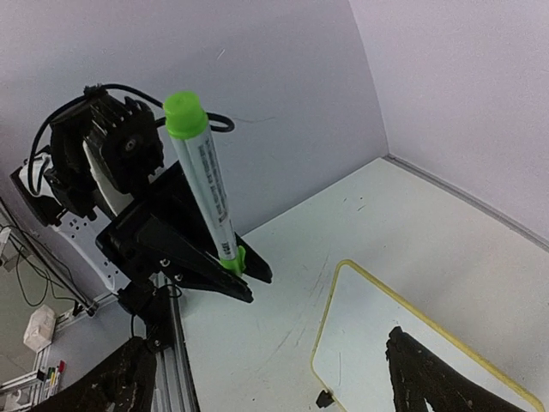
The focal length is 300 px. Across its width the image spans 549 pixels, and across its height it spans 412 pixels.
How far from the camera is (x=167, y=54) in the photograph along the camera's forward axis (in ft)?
1.921

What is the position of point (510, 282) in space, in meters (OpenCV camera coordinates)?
(0.429, 0.135, 0.389)

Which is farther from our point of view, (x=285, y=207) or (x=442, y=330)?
(x=285, y=207)

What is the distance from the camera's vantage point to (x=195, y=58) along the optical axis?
611 mm

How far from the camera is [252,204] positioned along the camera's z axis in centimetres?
81.7

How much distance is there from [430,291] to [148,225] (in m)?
0.485

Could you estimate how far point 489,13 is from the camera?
0.325 m

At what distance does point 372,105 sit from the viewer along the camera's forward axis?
808mm

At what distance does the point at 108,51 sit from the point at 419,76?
716 millimetres

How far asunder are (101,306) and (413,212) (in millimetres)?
911

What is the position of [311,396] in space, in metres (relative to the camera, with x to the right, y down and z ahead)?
(0.069, 0.303, 0.401)

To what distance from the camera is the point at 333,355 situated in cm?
37.3

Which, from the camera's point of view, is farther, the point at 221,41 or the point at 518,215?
the point at 221,41

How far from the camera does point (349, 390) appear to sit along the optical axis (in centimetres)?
34.0

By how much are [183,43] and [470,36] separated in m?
0.602

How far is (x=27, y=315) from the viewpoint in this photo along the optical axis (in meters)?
0.767

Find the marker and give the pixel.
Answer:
[206, 184]
